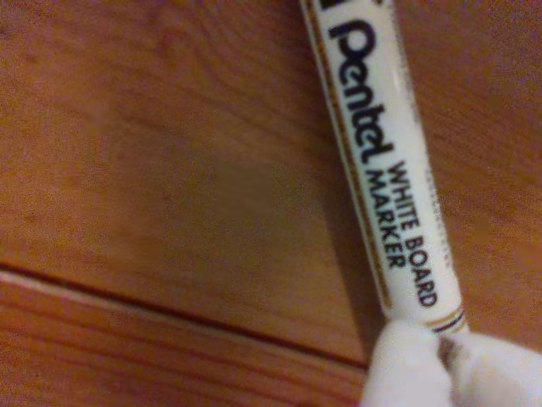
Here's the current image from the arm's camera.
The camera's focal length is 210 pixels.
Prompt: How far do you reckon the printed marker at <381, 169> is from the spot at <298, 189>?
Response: I'd say 3 cm.

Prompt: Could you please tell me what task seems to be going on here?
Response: A white gripper seems to be picking up or handling a whiteboard marker.

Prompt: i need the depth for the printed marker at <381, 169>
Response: The depth is 6 cm.

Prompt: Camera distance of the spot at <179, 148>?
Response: Its depth is about 7 cm.

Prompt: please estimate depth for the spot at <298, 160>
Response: Depth: 7 cm.

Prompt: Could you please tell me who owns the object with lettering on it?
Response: I can't tell from the photo.

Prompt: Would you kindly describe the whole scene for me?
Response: A white Pentel whiteboard marker with dark lettering and gold-brown stripes is seen against a reddish-brown wooden surface. A white gripper tip is at the lower right, by the end of the marker. A dark seam runs across the wood in the lower part of the view.

